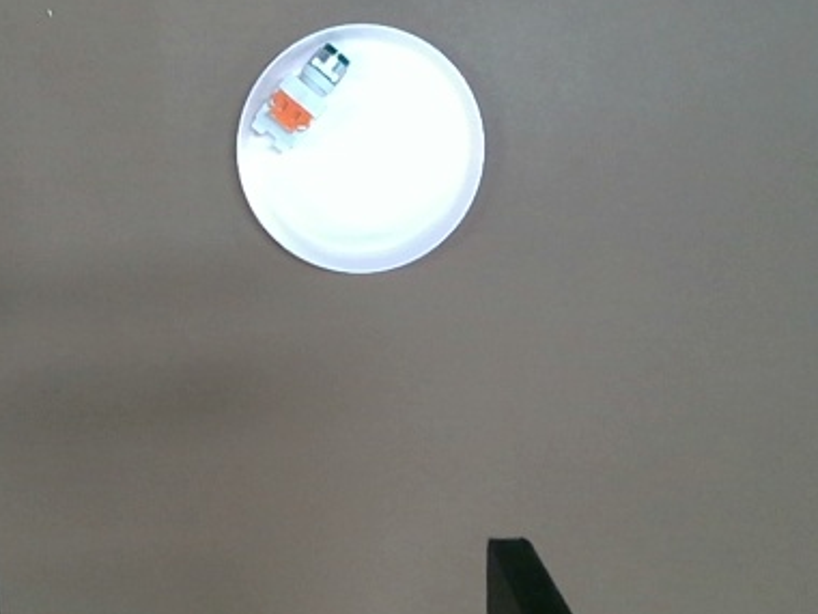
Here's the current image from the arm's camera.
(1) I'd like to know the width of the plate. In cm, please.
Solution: 18.4 centimeters.
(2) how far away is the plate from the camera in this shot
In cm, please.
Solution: 63.8 centimeters.
